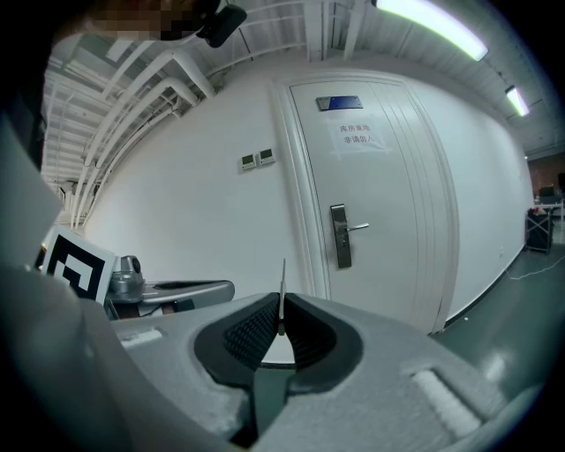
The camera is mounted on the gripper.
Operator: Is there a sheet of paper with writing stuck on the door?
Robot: Yes, a sheet with red writing is stuck on the upper part of the door.
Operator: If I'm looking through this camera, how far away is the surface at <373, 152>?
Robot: Approx. 58.2 centimeters
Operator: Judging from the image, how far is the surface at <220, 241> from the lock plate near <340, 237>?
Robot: Approx. 66.0 centimeters
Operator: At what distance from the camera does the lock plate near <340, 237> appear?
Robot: Approx. 63.1 centimeters
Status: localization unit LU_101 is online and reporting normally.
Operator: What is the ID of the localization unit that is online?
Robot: LU_101
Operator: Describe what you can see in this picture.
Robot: A fisheye view past a gripper with black fingers shows a pale door with a metal handle in a white wall, a black-and-white square marker on the left, and ceiling lights above a dark shiny floor.
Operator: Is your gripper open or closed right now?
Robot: Closed, or very nearly
